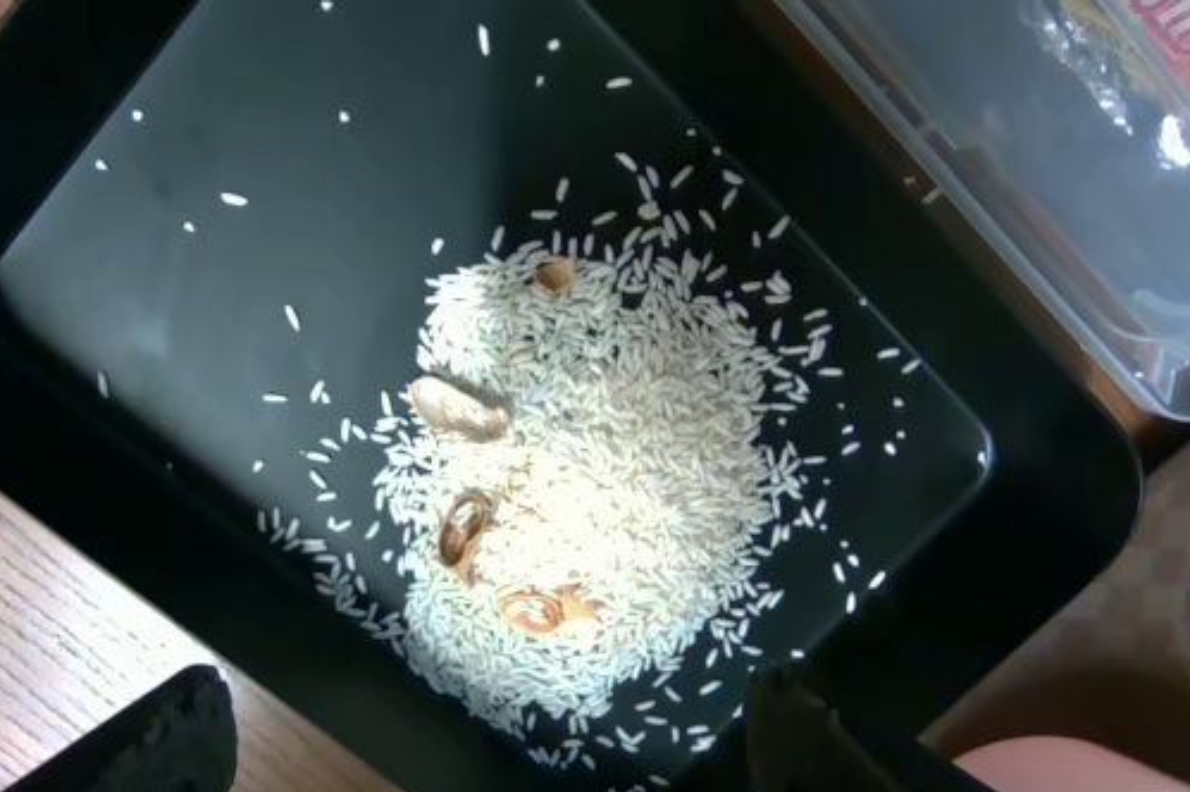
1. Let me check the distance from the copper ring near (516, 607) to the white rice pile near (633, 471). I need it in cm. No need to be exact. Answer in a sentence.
In the real scene, the copper ring near (516, 607) and the white rice pile near (633, 471) are separated by 5 centimeters, point to point.
